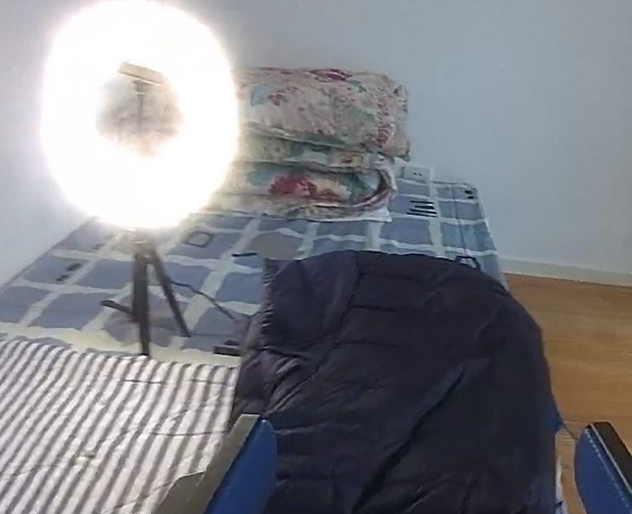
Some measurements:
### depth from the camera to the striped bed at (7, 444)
~56.2 cm.

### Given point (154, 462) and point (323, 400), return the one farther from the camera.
Point (154, 462).

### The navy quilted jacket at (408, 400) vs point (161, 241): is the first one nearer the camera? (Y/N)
Y.

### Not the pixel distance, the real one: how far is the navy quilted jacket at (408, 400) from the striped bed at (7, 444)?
~49.5 cm.

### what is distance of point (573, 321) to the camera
~144.6 cm.

